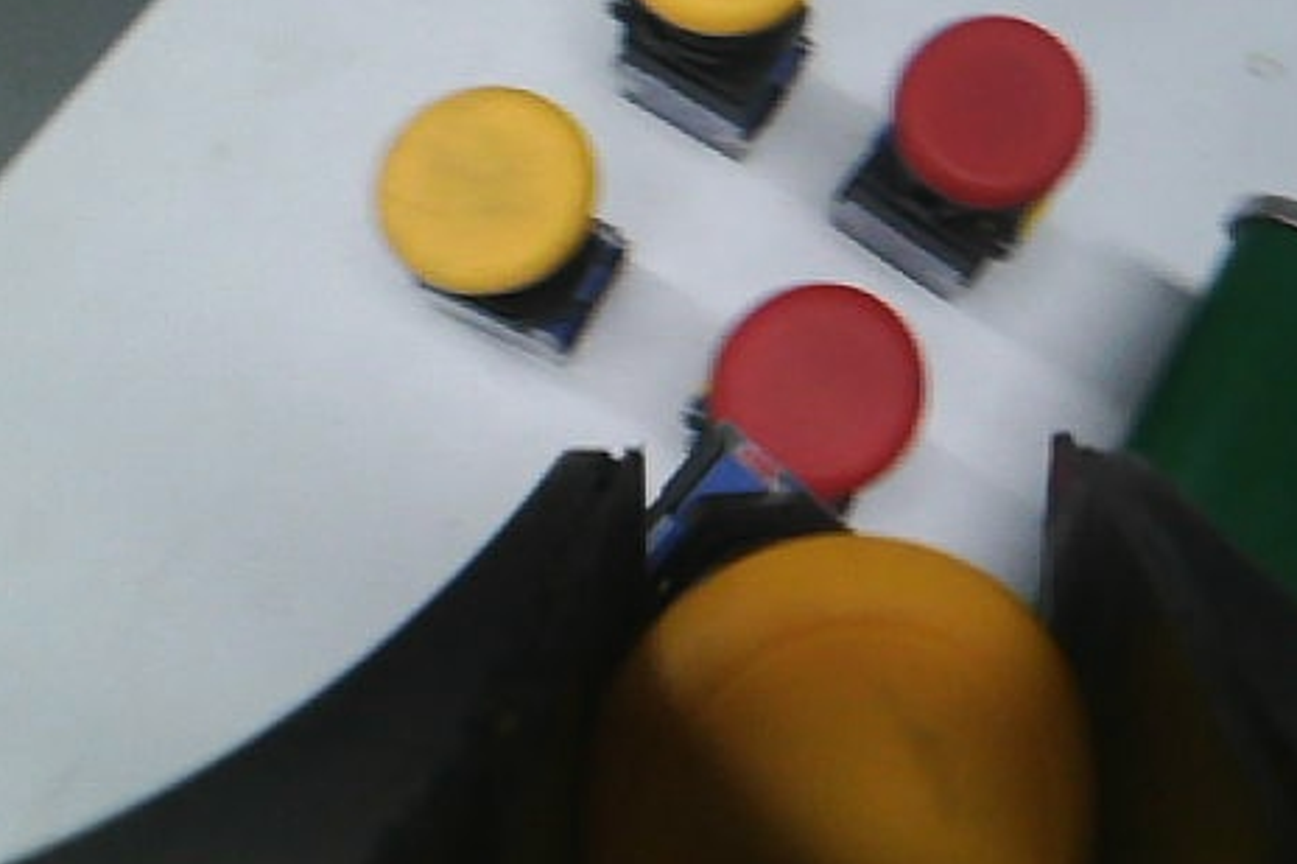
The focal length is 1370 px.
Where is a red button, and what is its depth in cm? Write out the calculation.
Pixel: (993, 96)
Edges: (895, 113), (1088, 113)
Span in pixels = 1088 - 895 = 193 px
Real span ≈ 3.6 cm
Distance from the camera = focal length * real span / span in pixels = 1370 * 3.6 / 193 = 25.6 cm
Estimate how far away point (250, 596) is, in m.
0.286
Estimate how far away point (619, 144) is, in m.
0.322
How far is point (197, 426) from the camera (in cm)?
29.5
